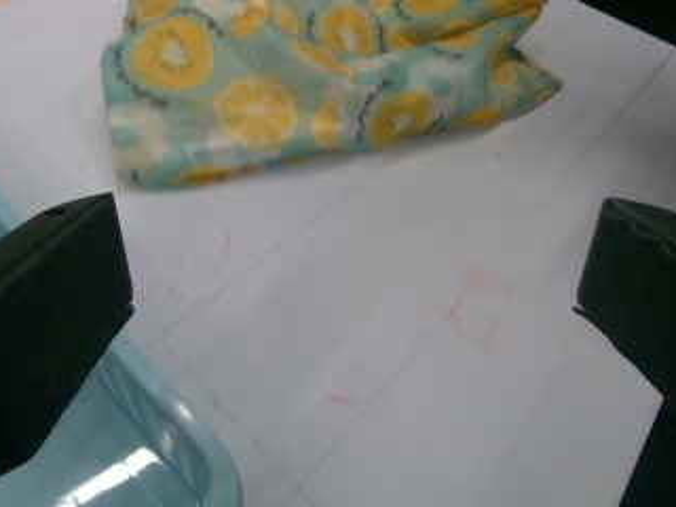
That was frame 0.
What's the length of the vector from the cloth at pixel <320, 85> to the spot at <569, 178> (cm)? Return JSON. {"result_cm": 19.0}
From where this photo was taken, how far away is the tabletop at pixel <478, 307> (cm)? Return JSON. {"result_cm": 25.6}
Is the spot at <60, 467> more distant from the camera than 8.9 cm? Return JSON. {"result": true}
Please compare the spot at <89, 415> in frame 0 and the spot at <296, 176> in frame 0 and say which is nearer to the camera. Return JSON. {"result": "spot at <89, 415> in frame 0"}
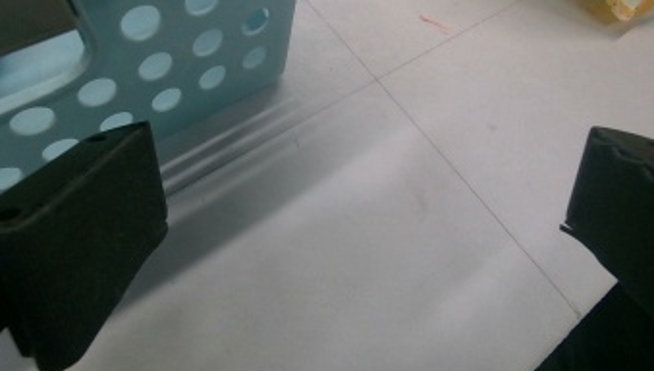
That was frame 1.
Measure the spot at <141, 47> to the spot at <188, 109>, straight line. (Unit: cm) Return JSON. {"result_cm": 3.7}
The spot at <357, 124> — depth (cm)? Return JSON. {"result_cm": 15.3}
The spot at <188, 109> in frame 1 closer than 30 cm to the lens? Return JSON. {"result": true}
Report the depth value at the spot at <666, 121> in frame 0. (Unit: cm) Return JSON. {"result_cm": 39.7}
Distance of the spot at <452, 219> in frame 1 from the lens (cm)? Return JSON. {"result_cm": 14.3}
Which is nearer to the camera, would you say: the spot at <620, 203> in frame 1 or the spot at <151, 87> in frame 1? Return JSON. {"result": "spot at <620, 203> in frame 1"}
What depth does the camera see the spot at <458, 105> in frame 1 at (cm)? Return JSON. {"result_cm": 16.2}
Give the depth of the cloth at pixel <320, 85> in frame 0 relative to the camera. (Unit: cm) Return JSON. {"result_cm": 27.5}
